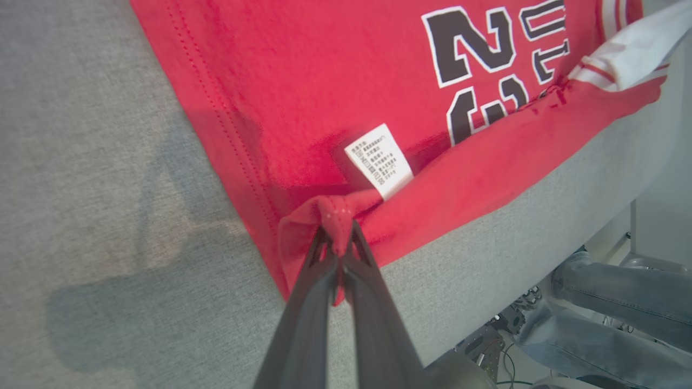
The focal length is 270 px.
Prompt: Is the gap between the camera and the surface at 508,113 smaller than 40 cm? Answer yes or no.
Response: Yes.

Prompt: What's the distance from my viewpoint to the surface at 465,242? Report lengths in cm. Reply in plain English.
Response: The distance from the camera to the surface at 465,242 is 22.1 cm.

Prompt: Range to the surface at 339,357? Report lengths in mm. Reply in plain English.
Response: Looking through the camera, the surface at 339,357 is about 182 mm away.

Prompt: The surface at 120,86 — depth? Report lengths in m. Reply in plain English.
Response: The camera sees the surface at 120,86 at a depth of 0.109 m.

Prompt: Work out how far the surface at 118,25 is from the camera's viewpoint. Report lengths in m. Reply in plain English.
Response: In this image, the depth of the surface at 118,25 is roughly 0.106 m.

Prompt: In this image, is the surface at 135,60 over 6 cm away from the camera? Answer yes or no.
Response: Yes.

